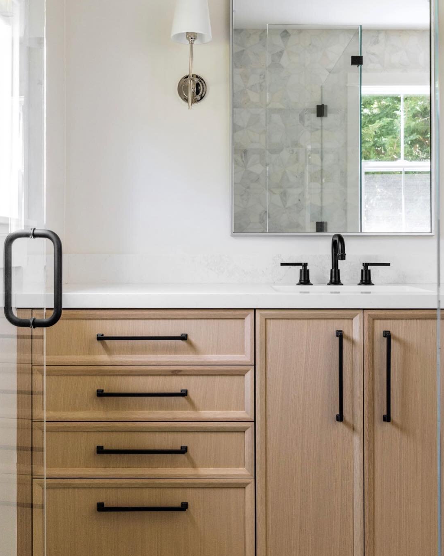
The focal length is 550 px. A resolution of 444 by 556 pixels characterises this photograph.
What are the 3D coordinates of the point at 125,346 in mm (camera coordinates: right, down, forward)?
(-284, 201, 1627)

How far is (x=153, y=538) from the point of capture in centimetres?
163

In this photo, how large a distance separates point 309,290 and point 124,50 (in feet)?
3.91

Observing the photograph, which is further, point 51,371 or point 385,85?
point 385,85

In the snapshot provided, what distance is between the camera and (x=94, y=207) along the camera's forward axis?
2153 millimetres

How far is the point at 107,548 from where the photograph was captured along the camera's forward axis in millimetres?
1629

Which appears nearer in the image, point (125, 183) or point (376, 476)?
point (376, 476)

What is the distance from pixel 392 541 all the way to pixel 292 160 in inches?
52.7

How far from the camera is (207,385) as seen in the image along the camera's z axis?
1.62 metres

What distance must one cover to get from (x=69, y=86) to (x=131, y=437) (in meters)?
1.36

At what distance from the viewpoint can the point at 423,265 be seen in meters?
2.13

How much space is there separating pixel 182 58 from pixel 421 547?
6.12 ft

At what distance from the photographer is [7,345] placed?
96cm

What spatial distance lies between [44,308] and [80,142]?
122 centimetres

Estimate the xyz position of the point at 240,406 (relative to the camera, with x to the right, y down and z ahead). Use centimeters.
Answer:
(6, 37, 162)

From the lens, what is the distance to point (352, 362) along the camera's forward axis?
1.61 meters

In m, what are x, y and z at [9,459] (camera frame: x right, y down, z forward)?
(-0.37, 0.31, 0.97)

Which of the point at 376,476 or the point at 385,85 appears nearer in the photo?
the point at 376,476

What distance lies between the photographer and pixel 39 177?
106 centimetres

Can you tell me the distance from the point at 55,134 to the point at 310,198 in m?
1.00

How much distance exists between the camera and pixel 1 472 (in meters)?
0.94
